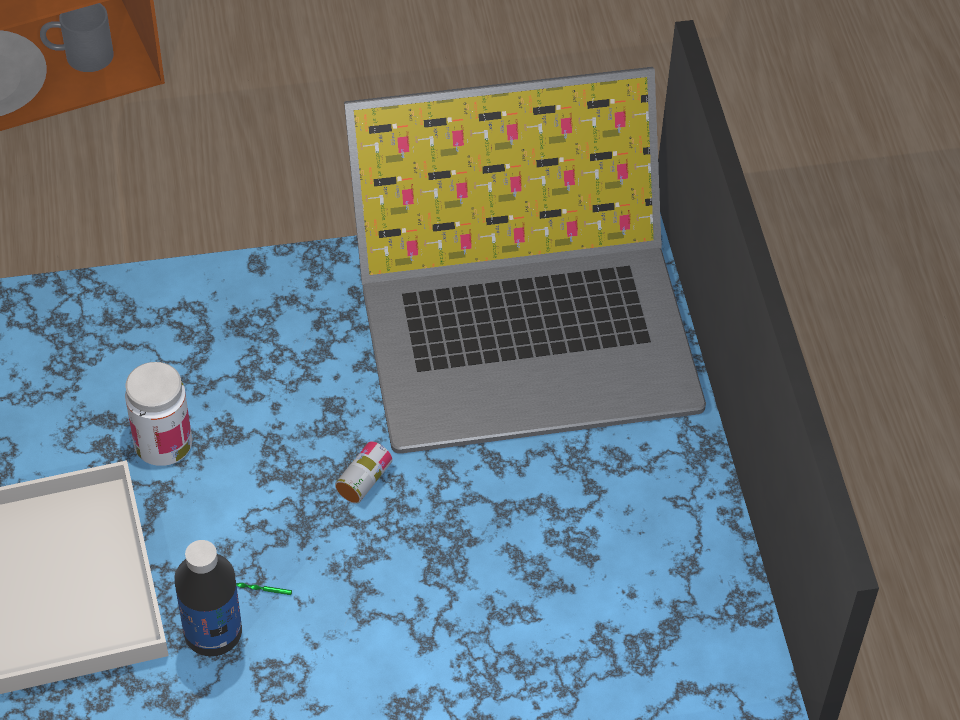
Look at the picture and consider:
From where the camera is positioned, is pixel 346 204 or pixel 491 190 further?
pixel 346 204

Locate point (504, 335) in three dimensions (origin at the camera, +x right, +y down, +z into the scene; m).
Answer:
(0.027, -0.027, 2.452)

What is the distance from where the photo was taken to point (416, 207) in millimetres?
2468

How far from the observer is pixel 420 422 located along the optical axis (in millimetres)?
2380

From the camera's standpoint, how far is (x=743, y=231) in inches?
86.72

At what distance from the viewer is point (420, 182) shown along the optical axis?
245.7 centimetres

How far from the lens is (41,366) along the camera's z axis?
2430mm

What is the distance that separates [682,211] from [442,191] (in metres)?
0.269

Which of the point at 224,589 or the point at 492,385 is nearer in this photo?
the point at 224,589

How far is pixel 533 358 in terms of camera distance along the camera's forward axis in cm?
243.5

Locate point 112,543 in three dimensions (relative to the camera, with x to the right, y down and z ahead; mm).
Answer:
(-382, 191, 2291)

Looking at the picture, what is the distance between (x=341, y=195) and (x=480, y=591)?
1.339 meters

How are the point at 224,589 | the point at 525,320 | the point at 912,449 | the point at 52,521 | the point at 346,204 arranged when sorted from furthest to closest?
the point at 346,204 > the point at 912,449 > the point at 525,320 > the point at 52,521 > the point at 224,589

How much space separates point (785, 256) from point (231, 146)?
2.961 feet

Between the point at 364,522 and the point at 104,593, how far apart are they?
278mm

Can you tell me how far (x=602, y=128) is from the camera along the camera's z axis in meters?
2.466

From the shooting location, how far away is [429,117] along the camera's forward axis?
7.970ft
